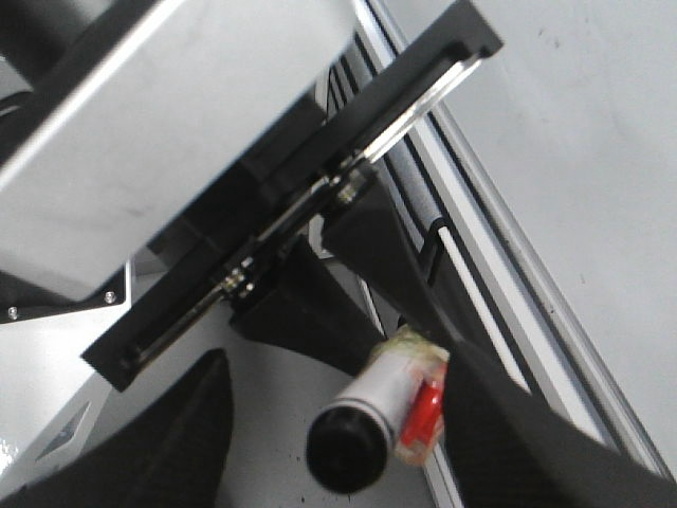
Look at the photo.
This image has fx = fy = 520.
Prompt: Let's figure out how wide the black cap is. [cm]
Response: approximately 1.5 centimetres

